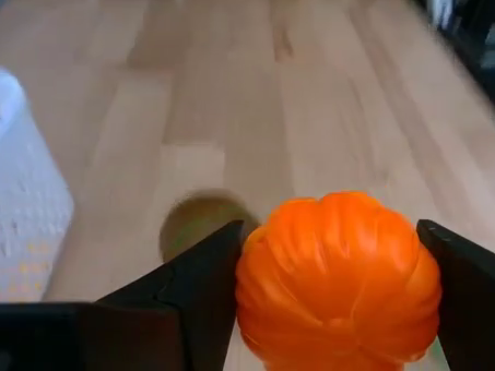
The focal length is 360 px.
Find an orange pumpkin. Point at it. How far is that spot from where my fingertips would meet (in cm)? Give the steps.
Where the fingertips would meet: pixel (333, 240), depth ~ 11.0 cm
Orange pumpkin: pixel (338, 278), depth ~ 7.4 cm
Forward = object depth - fingertip depth = 7.4 - 11.0 = -3.6 cm
Right of the fingertips ~ -0.2 cm
Down from the fingertips ~ 0.2 cm
Distance = sqrt(forward**2 + right**2 + down**2) = sqrt((-3.6)**2 + (-0.2)**2 + 0.2**2) = 3.6 cm
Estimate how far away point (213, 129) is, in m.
0.274
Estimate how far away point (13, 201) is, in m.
0.150
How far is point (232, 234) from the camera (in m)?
0.097
